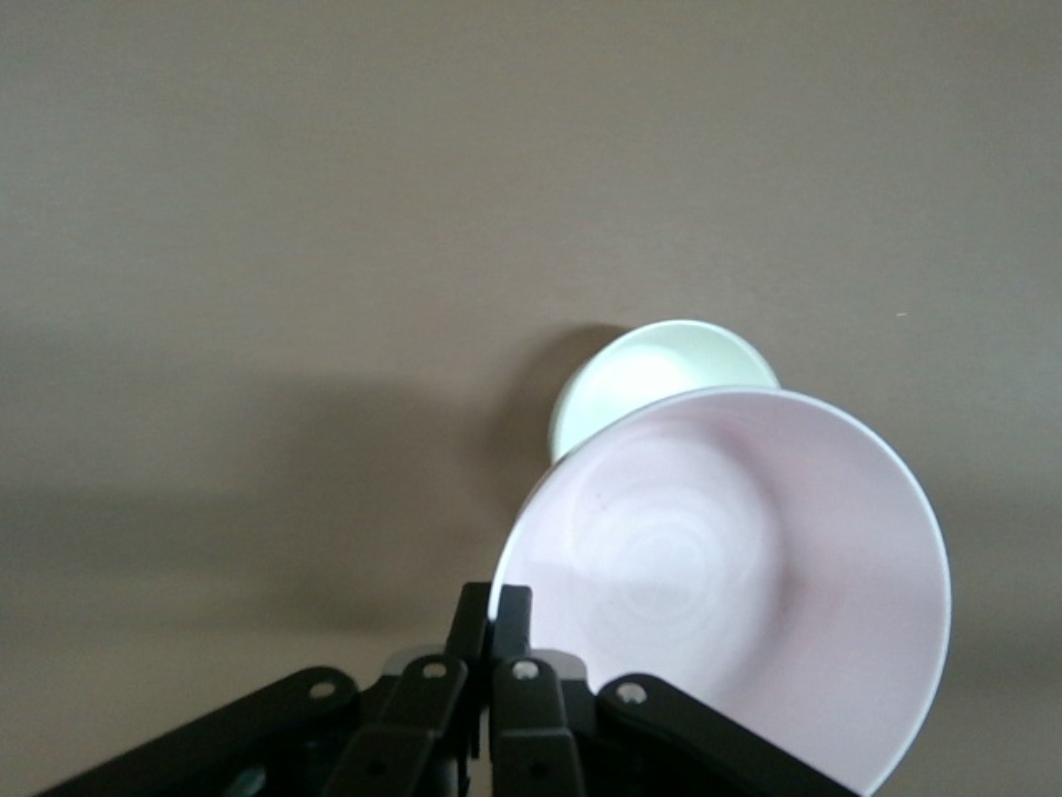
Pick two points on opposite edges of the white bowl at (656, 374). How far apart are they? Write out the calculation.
True span ≈ 9.7 cm
Edges: (553, 409), (748, 344)
Span in the image = √((748 − 553)² + (409 − 344)²) = 206 px
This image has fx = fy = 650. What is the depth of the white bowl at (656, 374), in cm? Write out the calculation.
Distance from the camera = focal length × true span ÷ span in the image = 650 × 9.7 ÷ 206 = 30.6 cm
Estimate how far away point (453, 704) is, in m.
0.109
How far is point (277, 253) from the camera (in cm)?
28.6
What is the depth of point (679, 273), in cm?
33.6
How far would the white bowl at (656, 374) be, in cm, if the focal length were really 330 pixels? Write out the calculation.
Distance from the camera = focal length × true span ÷ span in the image = 330 × 9.7 ÷ 206 = 15.5 cm
